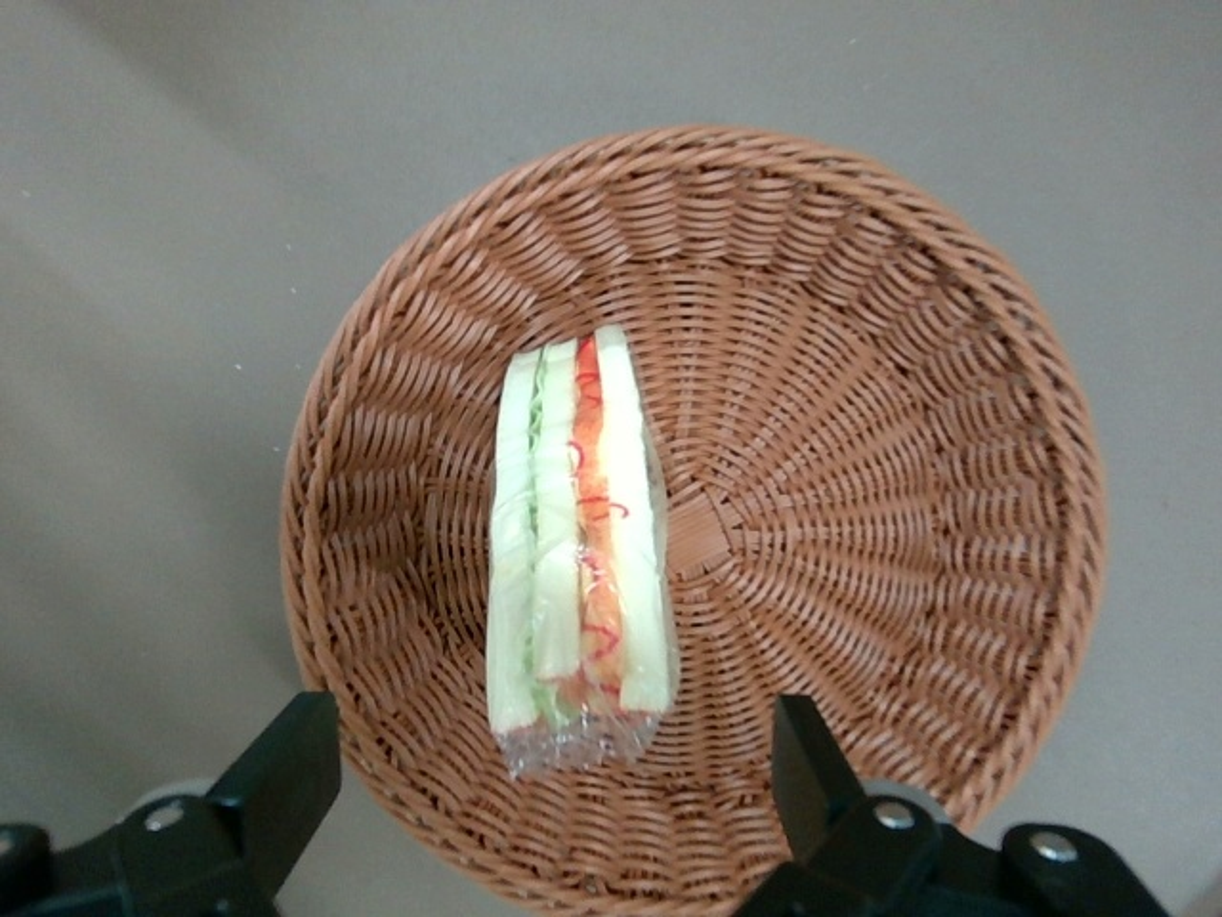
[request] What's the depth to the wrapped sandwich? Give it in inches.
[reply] It's about 7.7 in away.
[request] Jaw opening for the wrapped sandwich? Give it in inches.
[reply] 2.0 in wide.
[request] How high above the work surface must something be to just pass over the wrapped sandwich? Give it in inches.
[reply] It reaches 5.0 in.
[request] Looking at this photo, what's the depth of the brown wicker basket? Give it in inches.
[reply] About 11.8 in from the camera.
